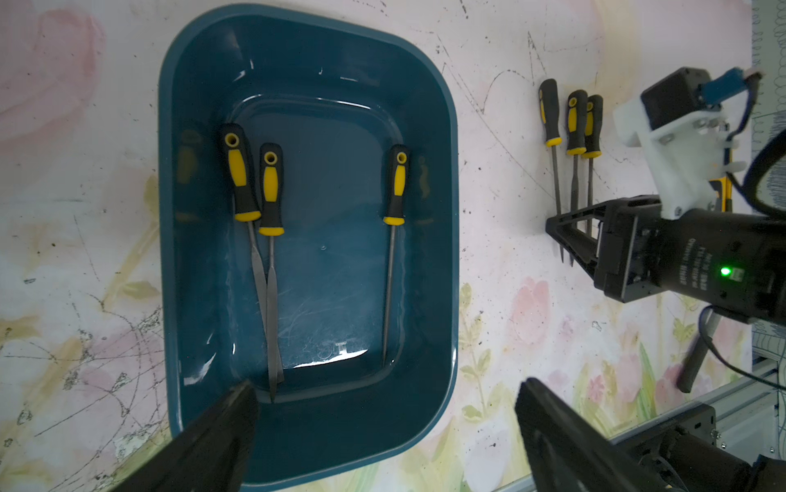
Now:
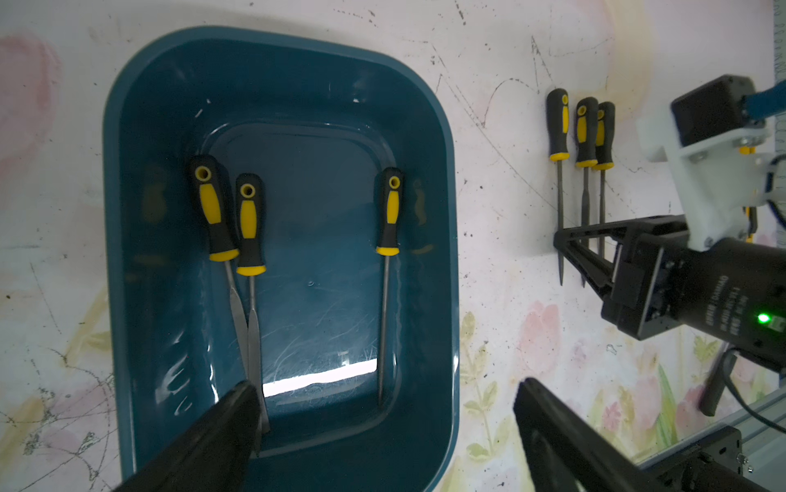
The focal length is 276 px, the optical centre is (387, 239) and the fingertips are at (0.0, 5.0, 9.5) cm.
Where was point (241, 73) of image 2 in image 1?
[271, 49]
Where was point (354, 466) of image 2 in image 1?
[360, 413]
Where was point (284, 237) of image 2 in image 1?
[300, 204]
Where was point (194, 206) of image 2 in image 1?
[223, 169]
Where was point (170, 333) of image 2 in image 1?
[200, 287]
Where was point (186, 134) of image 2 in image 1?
[216, 104]
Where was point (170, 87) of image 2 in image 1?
[210, 58]
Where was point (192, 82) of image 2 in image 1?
[228, 55]
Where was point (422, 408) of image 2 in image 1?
[422, 368]
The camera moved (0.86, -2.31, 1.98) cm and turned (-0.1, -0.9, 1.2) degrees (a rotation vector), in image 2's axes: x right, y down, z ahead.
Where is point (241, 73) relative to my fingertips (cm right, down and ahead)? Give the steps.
In image 1: (271, 49)
Lens distortion: small
Corrected for the turn = (271, 49) rotated by (0.1, 0.9, -1.2) degrees = (272, 52)
Parallax in x = 272 - 241 = 31 px
Pixels from centre = 272 - 387 = -115 px
Depth = (focal length · move right - pixels from centre · move ahead) / parallax = (276 · 0.86 - (-115) · 1.98) / 31 = (237.36 - (-227.7)) / 31 = 465.06 / 31 = 15.0 cm
Right of the camera ≈ -7.9 cm
Down from the camera ≈ -8.5 cm
From the fingertips = (right, down, depth) - fingertips = (-7.9, -8.5, 15.0) - (0.0, 5.0, 9.5) = (-7.9, -13.5, 5.5) cm
Would the fingertips close on that exact spot? no
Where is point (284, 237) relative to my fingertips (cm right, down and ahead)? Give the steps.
In image 1: (300, 204)
Lens distortion: small, but non-square pixels can throw off triangulation
Depth ≈ 19.5 cm
Right of the camera = (x - centre x) · depth / focal length = (284 - 387) · 19.5 / 276 = -7.3 cm
Down from the camera = (y - centre y) · depth / focal length = (237 - 239) · 19.5 / 276 = -0.1 cm
From the fingertips = (right, down, depth) - fingertips = (-7.3, -0.1, 19.5) - (0.0, 5.0, 9.5) = (-7.3, -5.1, 10.0) cm
Would the fingertips close on that exact spot? no
